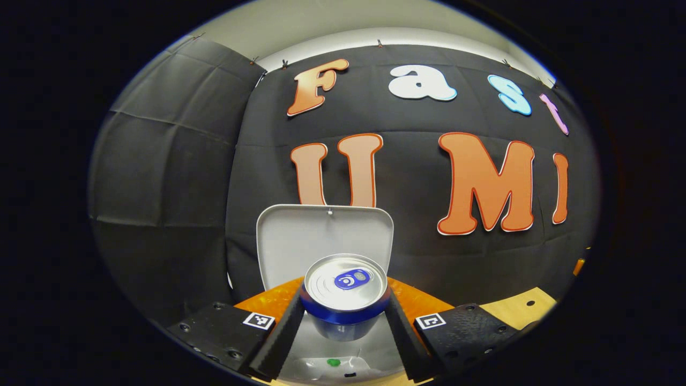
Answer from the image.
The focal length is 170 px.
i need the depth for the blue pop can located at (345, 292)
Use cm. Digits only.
9.3

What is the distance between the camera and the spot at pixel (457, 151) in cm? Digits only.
37.1

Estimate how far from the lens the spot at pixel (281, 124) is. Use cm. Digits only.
58.4

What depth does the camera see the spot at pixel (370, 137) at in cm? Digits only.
45.4

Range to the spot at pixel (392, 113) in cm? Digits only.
45.1

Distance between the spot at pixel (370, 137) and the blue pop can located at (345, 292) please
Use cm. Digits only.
45.0

